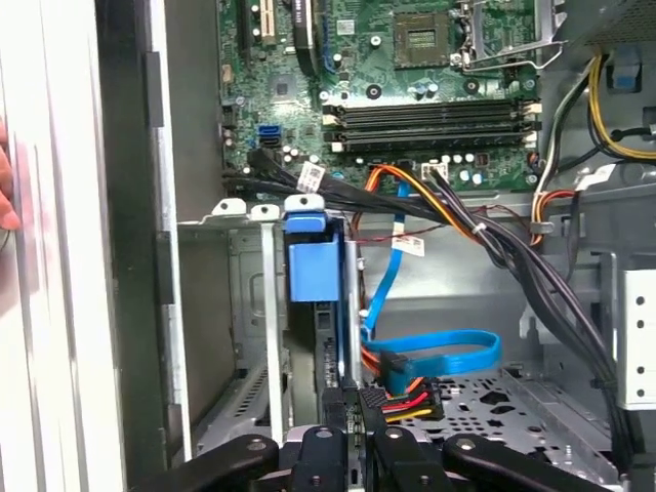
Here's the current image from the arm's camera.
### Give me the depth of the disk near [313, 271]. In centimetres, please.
About 18.3 cm.

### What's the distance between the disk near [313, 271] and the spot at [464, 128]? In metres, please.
About 0.196 m.

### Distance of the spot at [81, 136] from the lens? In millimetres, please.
About 350 mm.

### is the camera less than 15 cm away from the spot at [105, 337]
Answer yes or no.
No.

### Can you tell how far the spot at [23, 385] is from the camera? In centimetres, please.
About 36.3 cm.

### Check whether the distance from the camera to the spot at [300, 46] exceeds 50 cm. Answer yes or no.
No.

